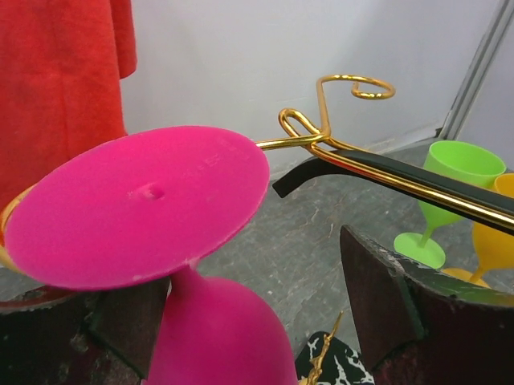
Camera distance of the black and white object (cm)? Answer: 31.5 centimetres
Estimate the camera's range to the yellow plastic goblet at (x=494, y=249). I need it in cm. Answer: 34.1 centimetres
